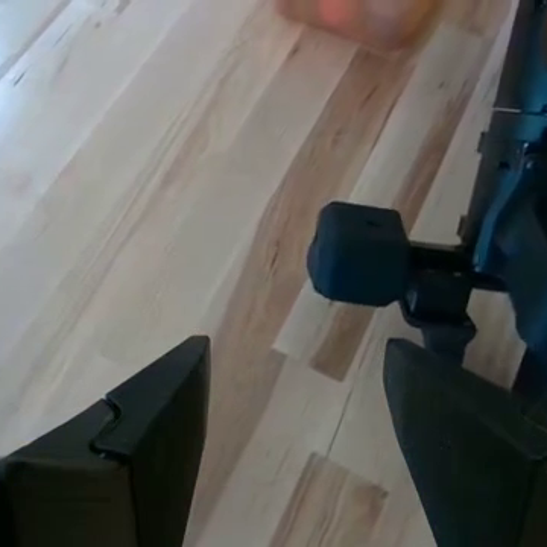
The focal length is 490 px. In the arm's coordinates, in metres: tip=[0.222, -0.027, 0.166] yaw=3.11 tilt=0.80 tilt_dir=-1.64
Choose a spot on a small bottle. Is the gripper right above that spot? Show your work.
Small bottle: at (383, 23)
Where the gripper would land: (269, 450)
Error right in the image ~ 0.082 m
Error up in the image ~ 0.279 m
Image right, in the arm's axes = (cos(yaw), sin(yaw)) = (cos(3.11), sin(3.11)) = (-1.000, 0.032)
Image up, in the arm's axes = (-sin(yaw), cos(yaw)) = (-0.032, -1.000)
Move = error right * image right + error up * image up = 0.082 * (-1.000, 0.032) + 0.279 * (-0.032, -1.000) = (-0.091, -0.276) m
Target = tip + move = (0.222, -0.027) + (-0.091, -0.276) = (0.131, -0.303) m
Distance to move = sqrt((-0.091)**2 + (-0.276)**2) = 0.291 m
Lined up (within 0.02 m)? 0.291 >= 0.02, so no
